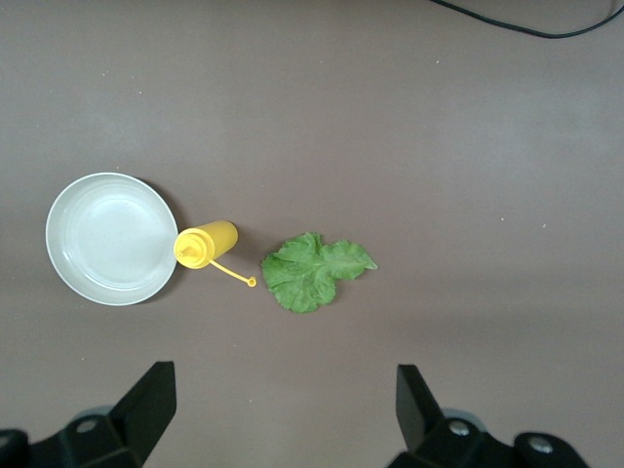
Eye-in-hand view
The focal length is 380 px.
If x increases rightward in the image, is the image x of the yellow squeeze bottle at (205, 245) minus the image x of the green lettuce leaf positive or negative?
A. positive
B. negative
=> B
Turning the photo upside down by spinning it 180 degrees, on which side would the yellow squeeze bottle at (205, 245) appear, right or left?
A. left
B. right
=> B
